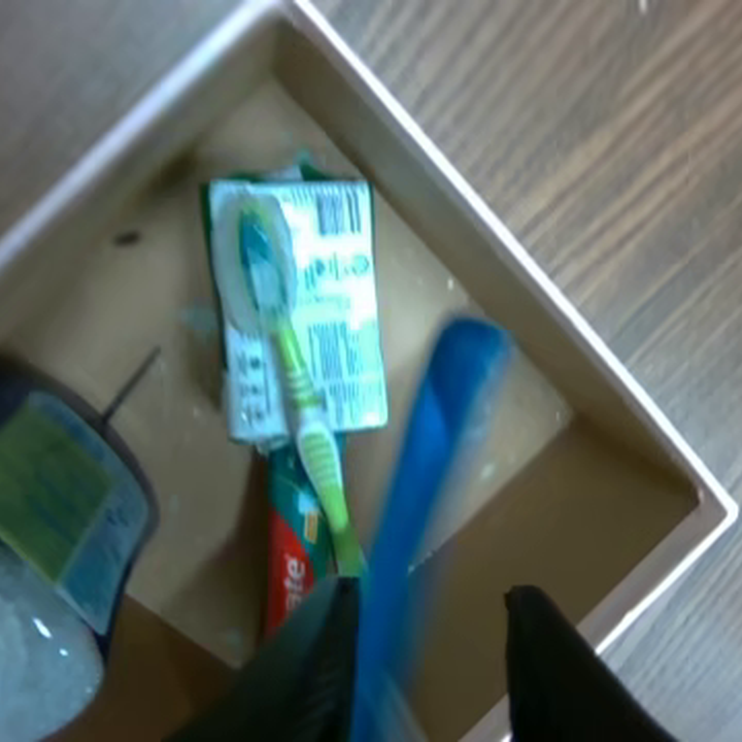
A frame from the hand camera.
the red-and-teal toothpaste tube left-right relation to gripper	left
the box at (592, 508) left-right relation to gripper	right
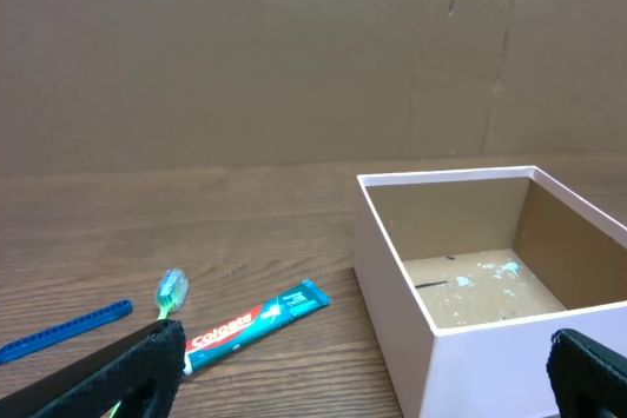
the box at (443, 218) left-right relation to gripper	right
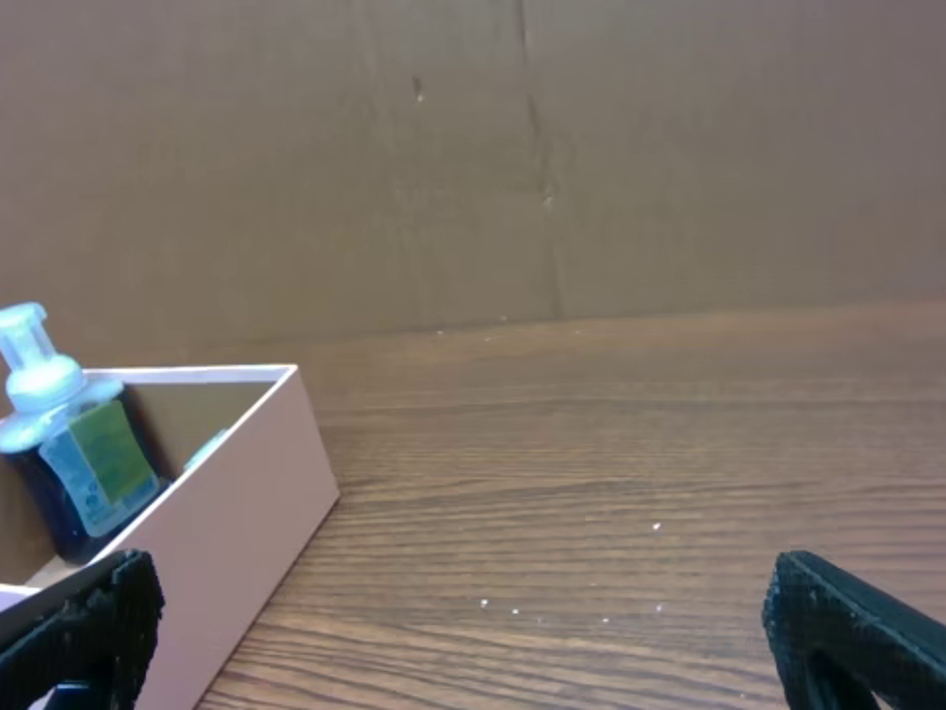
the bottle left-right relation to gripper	left
